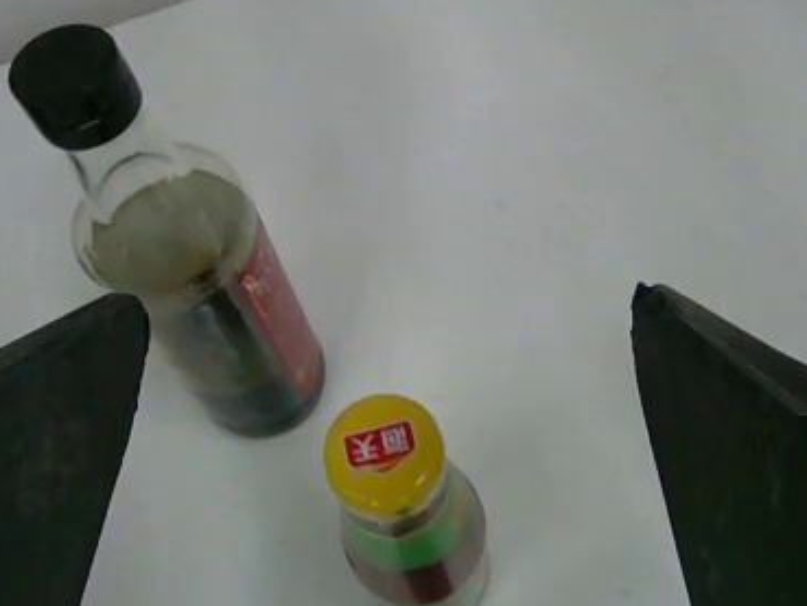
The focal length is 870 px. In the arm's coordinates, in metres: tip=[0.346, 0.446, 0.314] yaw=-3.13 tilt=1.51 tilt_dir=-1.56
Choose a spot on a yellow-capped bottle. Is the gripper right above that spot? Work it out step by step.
Yellow-capped bottle: at (412, 506)
Where the gripper would land: (420, 489)
Gap right in the picture ≈ -0.002 m
Gap up in the picture ≈ -0.004 m
Picture right, in the arm's axes = (cos(yaw), sin(yaw)) = (cos(-3.13), sin(-3.13)) = (-1.000, -0.012)
Picture up, in the arm's axes = (-sin(yaw), cos(yaw)) = (0.012, -1.000)
Move = gap right * picture right + gap up * picture up = -0.002 * (-1.000, -0.012) + (-0.004) * (0.012, -1.000) = (0.002, 0.004) m
Goal = tip + move = (0.346, 0.446) + (0.002, 0.004) = (0.348, 0.450) m
Distance to move = sqrt(0.002^2 + 0.004^2) = 0.004 m
Lined up (within 0.02 m)? 0.004 < 0.02, so yes
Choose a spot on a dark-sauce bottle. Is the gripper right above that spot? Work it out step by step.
Dark-sauce bottle: at (186, 289)
Where the gripper would land: (420, 489)
Gap right in the picture ≈ -0.081 m
Gap up in the picture ≈ 0.078 m
Picture right, in the arm's axes = (cos(yaw), sin(yaw)) = (cos(-3.13), sin(-3.13)) = (-1.000, -0.012)
Picture up, in the arm's axes = (-sin(yaw), cos(yaw)) = (0.012, -1.000)
Move = gap right * picture right + gap up * picture up = -0.081 * (-1.000, -0.012) + 0.078 * (0.012, -1.000) = (0.082, -0.077) m
Goal = tip + move = (0.346, 0.446) + (0.082, -0.077) = (0.428, 0.369) m
Distance to move = sqrt(0.082^2 + (-0.077)^2) = 0.112 m
Lined up (within 0.02 m)? 0.112 >= 0.02, so no
